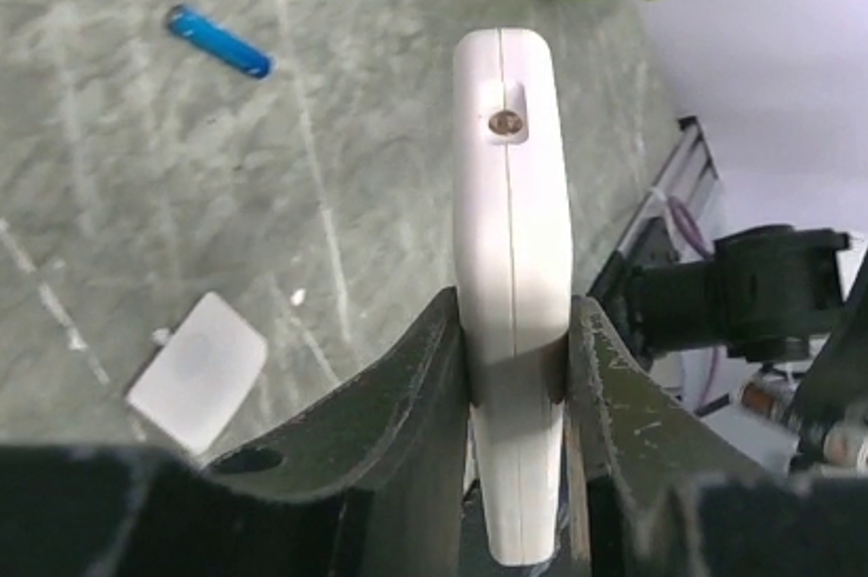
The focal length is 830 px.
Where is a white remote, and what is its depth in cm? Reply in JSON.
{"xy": [510, 196], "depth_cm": 11.6}
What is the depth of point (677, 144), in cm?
78.5
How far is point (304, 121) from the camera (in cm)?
35.6
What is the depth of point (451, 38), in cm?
47.1
